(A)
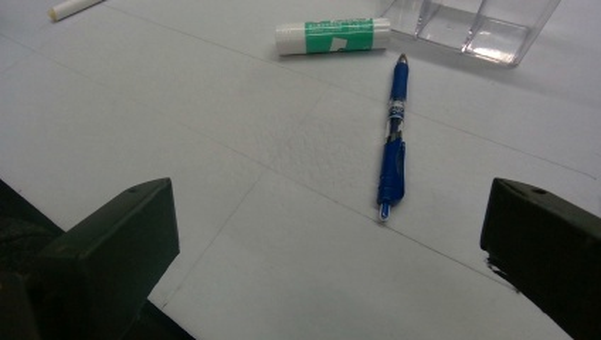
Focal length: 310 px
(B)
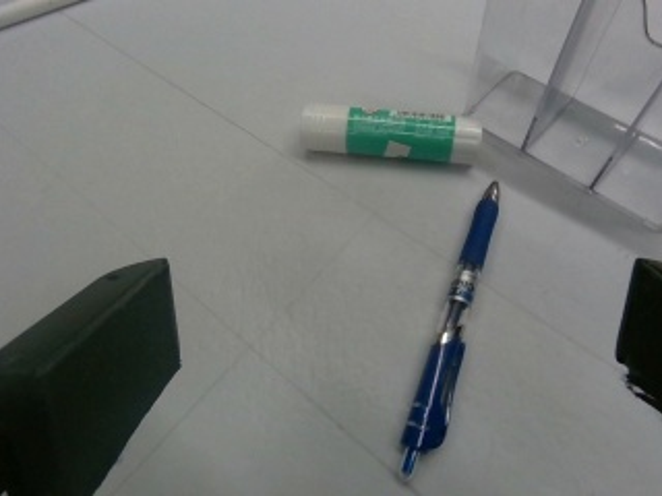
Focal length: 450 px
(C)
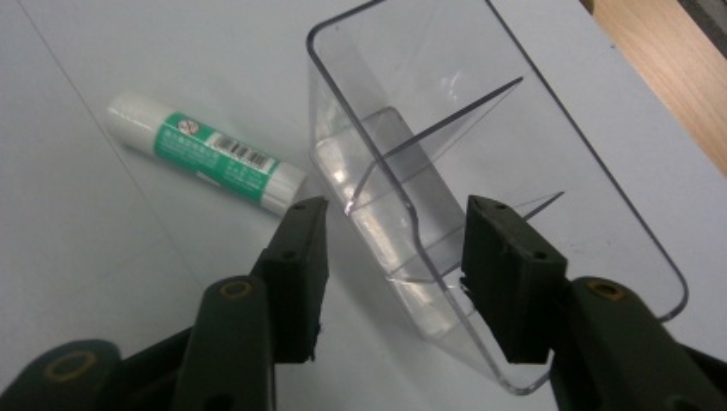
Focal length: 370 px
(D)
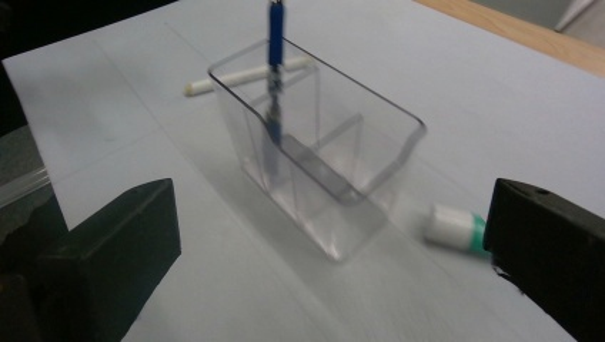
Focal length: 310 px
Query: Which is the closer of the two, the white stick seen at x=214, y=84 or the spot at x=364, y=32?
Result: the white stick seen at x=214, y=84
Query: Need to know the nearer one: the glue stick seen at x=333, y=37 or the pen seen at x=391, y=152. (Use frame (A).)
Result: the pen
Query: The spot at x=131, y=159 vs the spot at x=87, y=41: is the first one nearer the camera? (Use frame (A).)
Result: yep
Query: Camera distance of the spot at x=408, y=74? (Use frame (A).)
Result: approximately 255 mm
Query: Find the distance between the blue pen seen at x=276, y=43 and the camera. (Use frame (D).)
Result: approximately 213 mm
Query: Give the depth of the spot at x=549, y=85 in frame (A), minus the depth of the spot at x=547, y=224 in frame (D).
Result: 166 mm
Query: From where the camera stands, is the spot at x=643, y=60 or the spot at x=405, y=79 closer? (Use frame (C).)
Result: the spot at x=405, y=79
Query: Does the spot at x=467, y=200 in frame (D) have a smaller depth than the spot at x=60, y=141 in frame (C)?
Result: nope
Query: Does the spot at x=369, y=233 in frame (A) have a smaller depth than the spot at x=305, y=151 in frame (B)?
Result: yep
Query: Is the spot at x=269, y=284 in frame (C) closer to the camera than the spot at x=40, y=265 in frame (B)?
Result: yep
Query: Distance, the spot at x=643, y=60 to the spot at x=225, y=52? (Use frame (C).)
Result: approximately 294 mm
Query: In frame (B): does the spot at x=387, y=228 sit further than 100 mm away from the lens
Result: yep
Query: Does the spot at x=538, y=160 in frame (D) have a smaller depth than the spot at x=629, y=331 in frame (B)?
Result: nope
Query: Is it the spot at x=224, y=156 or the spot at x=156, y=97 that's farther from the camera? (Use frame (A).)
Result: the spot at x=156, y=97
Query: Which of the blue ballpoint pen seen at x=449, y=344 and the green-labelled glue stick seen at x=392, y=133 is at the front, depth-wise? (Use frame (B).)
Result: the blue ballpoint pen
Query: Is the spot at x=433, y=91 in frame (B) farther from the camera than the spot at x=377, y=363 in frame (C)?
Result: yep
